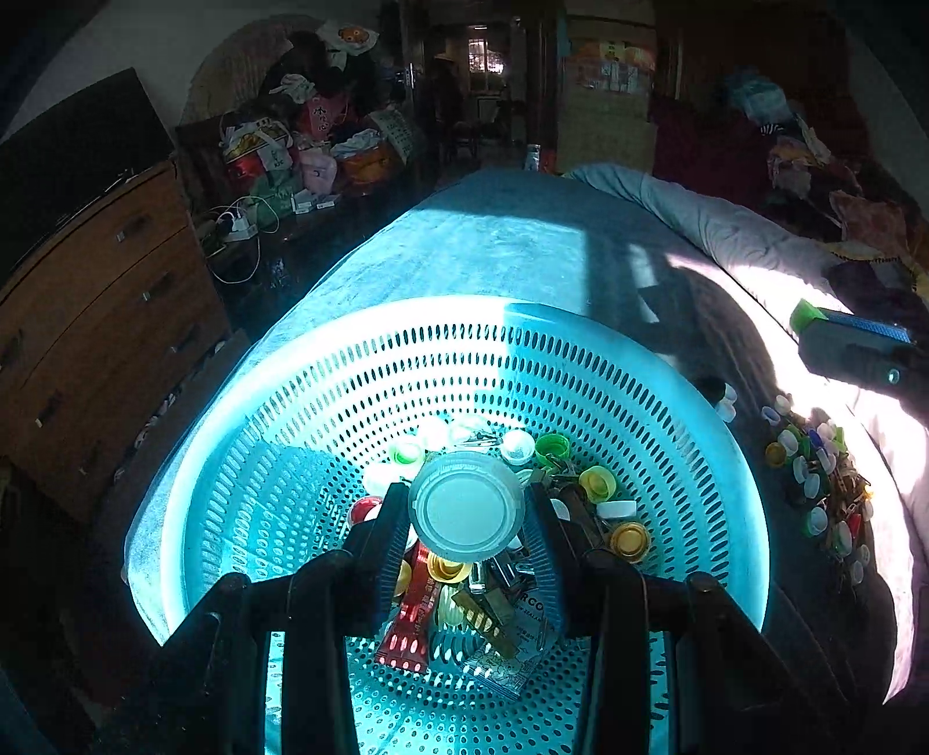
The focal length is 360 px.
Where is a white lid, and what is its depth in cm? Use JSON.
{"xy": [466, 507], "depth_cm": 11.8}
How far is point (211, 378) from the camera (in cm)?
87.6
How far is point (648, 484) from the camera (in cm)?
23.9
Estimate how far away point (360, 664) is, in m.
0.182
